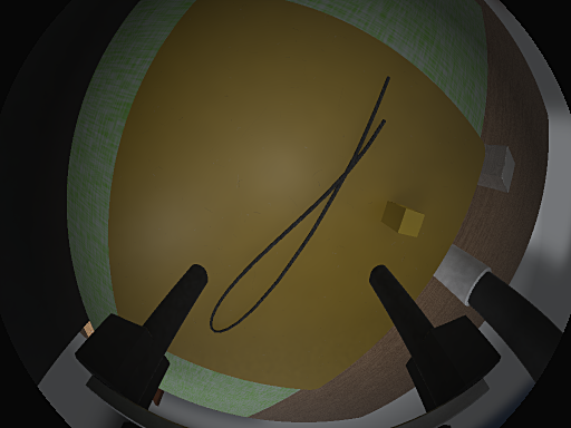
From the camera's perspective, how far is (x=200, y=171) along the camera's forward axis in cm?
16.2

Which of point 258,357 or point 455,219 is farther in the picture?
point 258,357

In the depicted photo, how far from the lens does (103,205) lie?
6.59 inches

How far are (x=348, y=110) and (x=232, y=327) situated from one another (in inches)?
11.22

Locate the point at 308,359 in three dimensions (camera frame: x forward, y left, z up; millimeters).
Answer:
(244, -38, -240)

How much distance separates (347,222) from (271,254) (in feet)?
0.271

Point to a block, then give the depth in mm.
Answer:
[403, 219], 144 mm

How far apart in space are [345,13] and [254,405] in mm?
797

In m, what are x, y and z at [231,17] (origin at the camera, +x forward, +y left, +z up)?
(0.115, 0.058, 0.210)

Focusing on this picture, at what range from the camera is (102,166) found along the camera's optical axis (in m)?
0.153

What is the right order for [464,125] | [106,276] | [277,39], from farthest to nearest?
1. [106,276]
2. [464,125]
3. [277,39]

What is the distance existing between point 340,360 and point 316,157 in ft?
1.076

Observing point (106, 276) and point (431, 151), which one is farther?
point (106, 276)

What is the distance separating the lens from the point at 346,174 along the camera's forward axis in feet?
0.534

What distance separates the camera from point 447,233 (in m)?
0.188

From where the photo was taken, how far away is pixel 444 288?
1.252m

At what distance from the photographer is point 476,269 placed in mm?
211

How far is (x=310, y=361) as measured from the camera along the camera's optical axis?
0.247m
